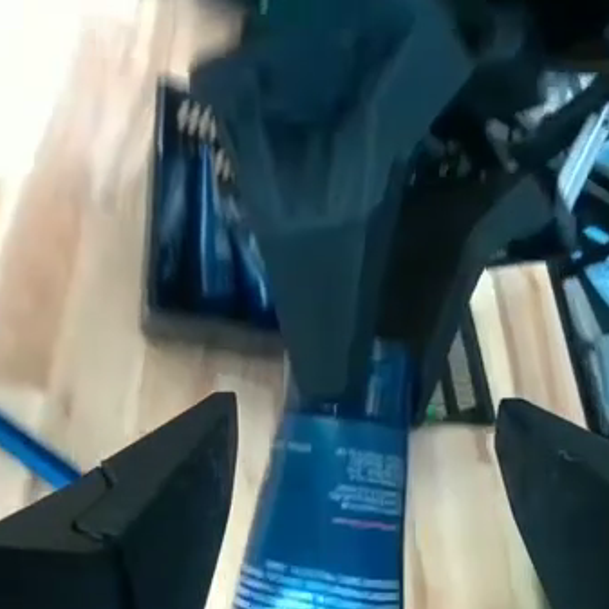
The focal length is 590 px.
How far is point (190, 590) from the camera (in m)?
0.080
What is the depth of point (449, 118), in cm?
16.9
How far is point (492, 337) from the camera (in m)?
0.506
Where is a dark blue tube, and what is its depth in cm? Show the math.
Pixel: (318, 588)
Endpoints: (260, 496), (403, 500)
Size in the image = √((403 - 260)² + (500 - 496)²) = 143 px
True size ≈ 3.0 cm
Depth = focal length · true size / size in the image = 590 · 3.0 / 143 = 12.4 cm
